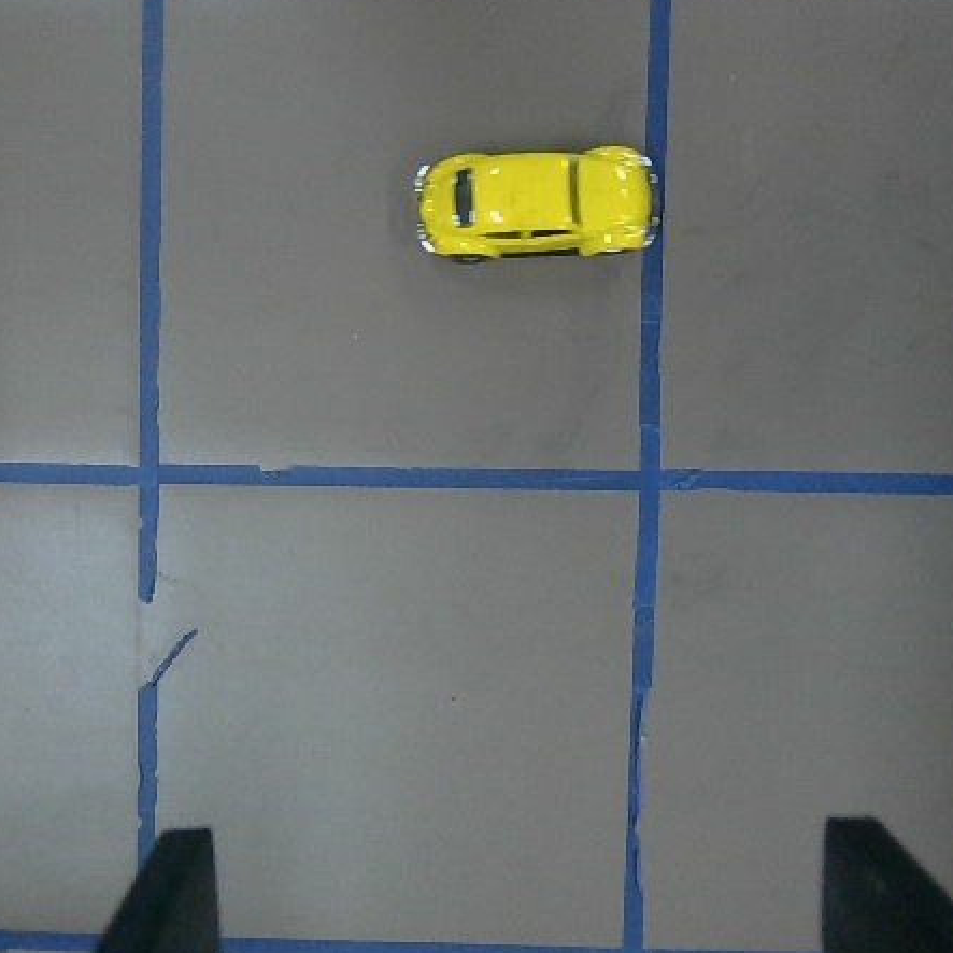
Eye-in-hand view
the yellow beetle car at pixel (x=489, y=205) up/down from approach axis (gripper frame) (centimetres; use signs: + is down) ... -15.8
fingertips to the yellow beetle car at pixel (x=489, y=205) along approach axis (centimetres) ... 31.4
